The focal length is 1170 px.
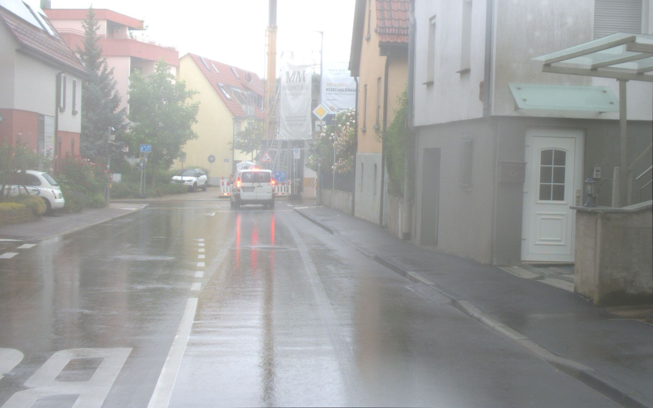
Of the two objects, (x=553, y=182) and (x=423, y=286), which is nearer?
(x=423, y=286)

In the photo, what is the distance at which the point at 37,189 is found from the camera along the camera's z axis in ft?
132

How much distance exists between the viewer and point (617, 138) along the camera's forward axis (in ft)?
59.2

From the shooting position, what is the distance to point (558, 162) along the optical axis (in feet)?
60.1

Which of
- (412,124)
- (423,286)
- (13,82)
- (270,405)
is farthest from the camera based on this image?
(13,82)

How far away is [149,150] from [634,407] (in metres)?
65.5

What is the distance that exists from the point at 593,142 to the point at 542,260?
1.99 m

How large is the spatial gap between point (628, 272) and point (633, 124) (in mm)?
4415

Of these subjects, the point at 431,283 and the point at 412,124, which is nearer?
the point at 431,283

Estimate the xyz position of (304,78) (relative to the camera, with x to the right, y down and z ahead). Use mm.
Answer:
(-1232, -7320, 70824)

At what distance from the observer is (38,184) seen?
4024 centimetres

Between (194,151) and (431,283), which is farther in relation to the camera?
(194,151)

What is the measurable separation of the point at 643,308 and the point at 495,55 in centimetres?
660

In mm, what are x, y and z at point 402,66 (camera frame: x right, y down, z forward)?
(2133, -3629, 31837)

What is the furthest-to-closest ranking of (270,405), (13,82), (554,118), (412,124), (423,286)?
(13,82) → (412,124) → (554,118) → (423,286) → (270,405)

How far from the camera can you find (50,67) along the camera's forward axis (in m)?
47.0

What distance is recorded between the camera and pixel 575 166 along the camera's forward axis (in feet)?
59.6

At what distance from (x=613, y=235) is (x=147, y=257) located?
200ft

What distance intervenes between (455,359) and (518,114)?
344 inches

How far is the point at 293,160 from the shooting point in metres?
71.0

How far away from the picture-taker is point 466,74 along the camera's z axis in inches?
822

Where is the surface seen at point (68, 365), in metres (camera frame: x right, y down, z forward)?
(-2.04, 1.31, 9.29)

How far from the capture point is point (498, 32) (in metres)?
18.0
